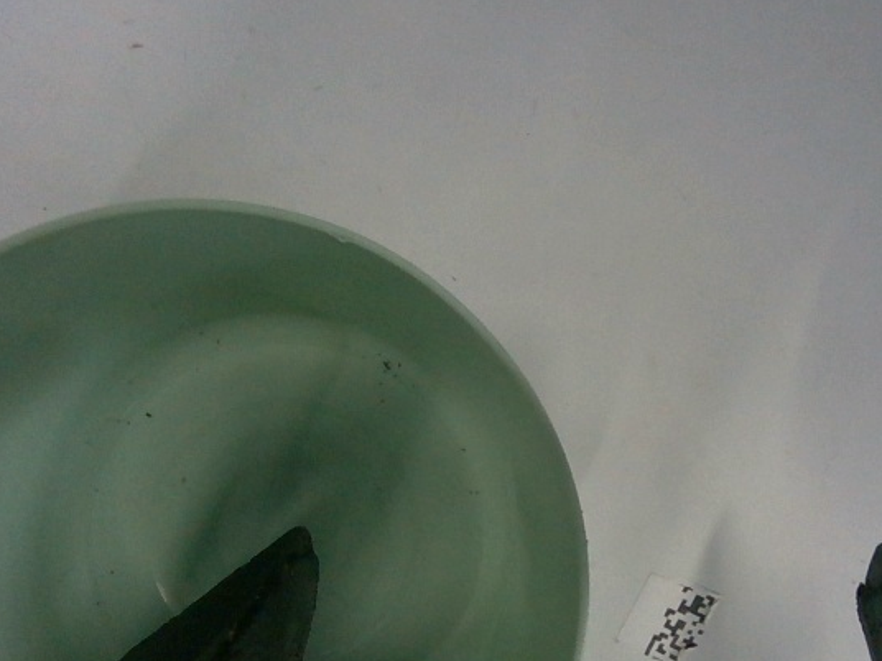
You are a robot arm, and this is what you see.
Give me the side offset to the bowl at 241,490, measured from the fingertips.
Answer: 0.072 m left
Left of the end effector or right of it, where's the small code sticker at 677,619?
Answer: right
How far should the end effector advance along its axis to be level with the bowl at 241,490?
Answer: 0.036 m
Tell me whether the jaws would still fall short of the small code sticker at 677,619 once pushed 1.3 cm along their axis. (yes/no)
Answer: yes
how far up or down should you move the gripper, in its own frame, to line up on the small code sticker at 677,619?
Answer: 0.046 m down
